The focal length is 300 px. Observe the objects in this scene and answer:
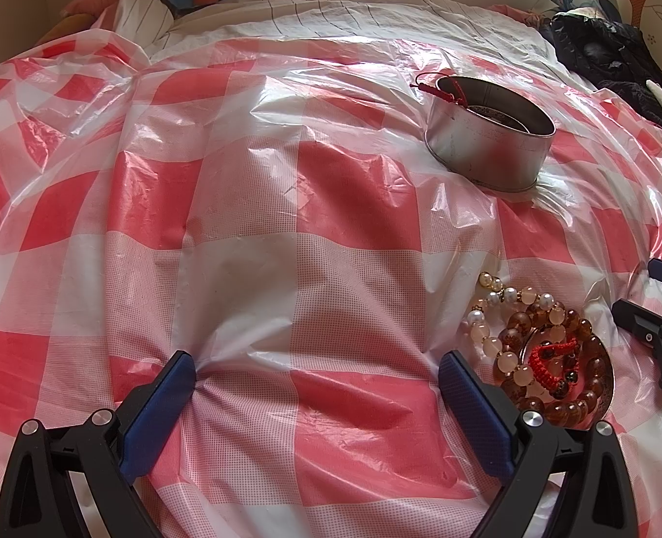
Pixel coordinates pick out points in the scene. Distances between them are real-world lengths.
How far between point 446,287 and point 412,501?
8.3cm

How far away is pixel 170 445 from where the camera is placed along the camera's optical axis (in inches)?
2.99

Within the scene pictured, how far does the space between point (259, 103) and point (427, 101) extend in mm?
158

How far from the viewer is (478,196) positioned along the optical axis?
0.148m

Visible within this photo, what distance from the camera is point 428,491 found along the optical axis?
73mm

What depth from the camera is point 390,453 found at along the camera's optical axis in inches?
3.33

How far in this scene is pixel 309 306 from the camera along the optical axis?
10.5 cm

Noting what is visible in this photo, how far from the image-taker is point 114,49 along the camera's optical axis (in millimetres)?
257

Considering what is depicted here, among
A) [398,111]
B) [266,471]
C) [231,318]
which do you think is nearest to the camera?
[266,471]

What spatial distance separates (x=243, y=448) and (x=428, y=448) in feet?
0.203

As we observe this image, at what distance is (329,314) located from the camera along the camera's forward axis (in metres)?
0.105

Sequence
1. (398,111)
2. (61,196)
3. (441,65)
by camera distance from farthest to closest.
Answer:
(441,65) → (398,111) → (61,196)

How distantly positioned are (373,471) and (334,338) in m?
0.048

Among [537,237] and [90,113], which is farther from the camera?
[90,113]

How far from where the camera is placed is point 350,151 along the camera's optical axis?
0.464 ft

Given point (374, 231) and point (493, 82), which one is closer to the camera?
point (374, 231)

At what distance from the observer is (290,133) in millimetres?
138

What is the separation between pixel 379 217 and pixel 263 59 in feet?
0.853

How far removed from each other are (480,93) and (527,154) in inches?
3.40

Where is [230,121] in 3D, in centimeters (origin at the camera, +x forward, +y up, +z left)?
(14.5, 8.1, 5.4)

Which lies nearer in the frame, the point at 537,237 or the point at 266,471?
the point at 266,471

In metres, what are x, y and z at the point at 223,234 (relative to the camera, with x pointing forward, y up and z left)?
(0.116, 0.014, 0.043)

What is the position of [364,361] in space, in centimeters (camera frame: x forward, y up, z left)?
(10.4, -3.3, -1.2)
